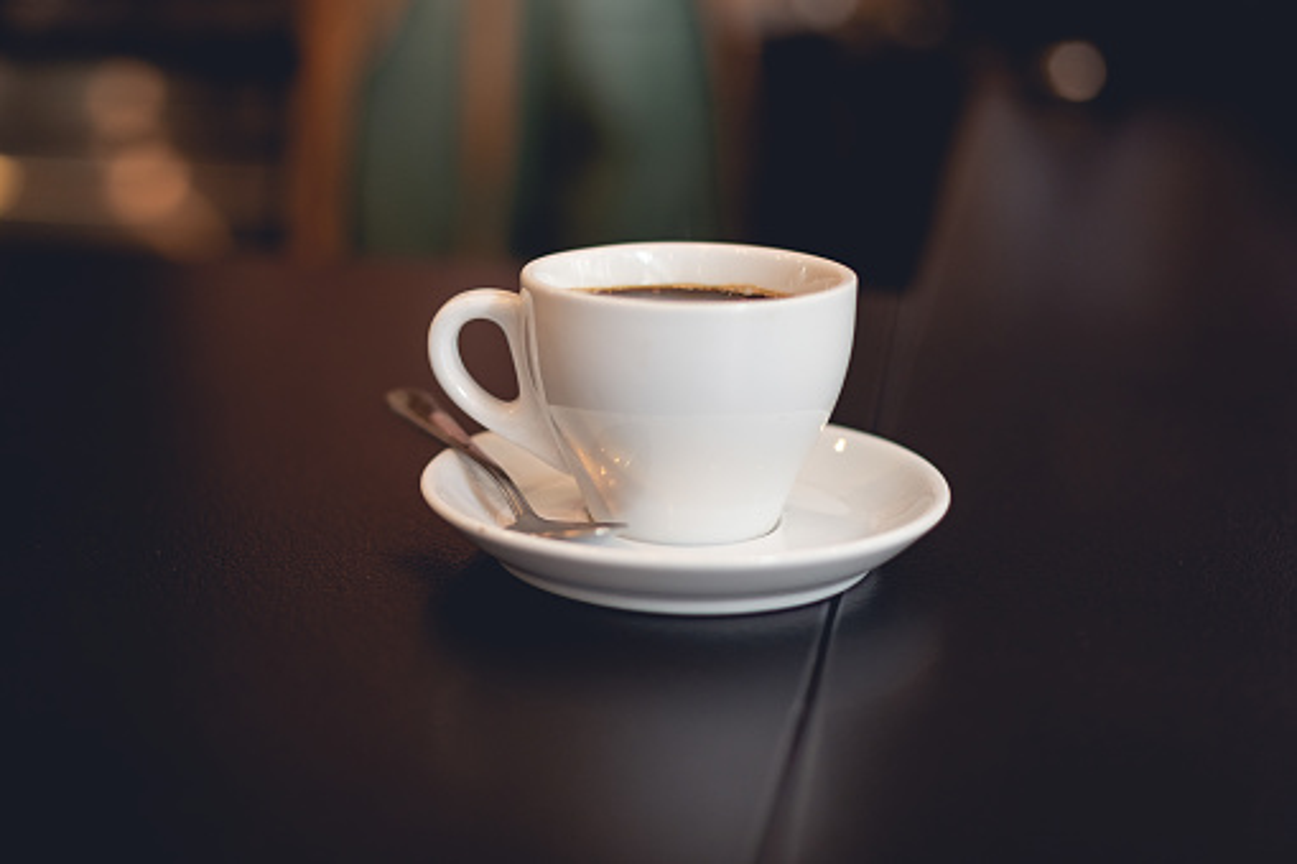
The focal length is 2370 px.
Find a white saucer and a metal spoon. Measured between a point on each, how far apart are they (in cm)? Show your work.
White saucer: pixel (707, 579), depth ≈ 57.6 cm
Metal spoon: pixel (503, 480), depth ≈ 66.7 cm
Gap in the image plane ≈ 6.0 cm
Depth gap = 66.7 − 57.6 = 9.1 cm
Total distance = √(gap in the image plane² + depth gap²) = √(6.0² + 9.1²) = 10.9 cm
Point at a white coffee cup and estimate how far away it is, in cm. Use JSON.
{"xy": [663, 381], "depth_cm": 61.7}
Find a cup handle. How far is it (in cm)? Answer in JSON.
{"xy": [472, 393], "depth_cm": 67.1}
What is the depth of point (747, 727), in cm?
53.5
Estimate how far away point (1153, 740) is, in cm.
53.0
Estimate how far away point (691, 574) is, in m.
0.57
